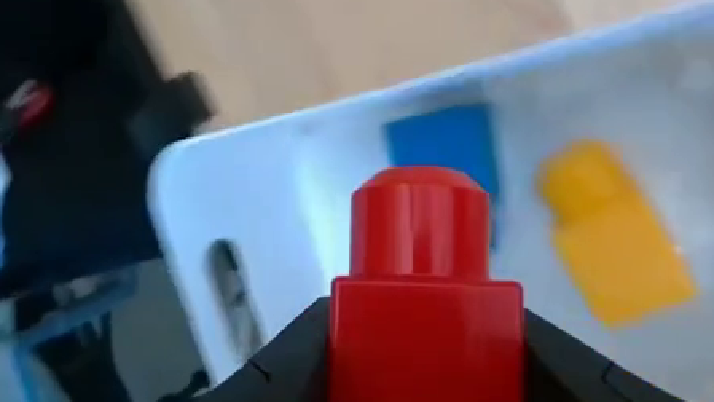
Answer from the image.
Query: Which direction, left or right as seen in the image, should the yellow brick @ [614, 238] be nudged to get it closer to the blue brick @ [442, 149]?
Result: Left.
Query: If the yellow brick @ [614, 238] and the blue brick @ [442, 149] were packed into a tray keeping their left-to-right order from the photo, which end would the blue brick @ [442, 149] go in, left or right?
Result: Left.
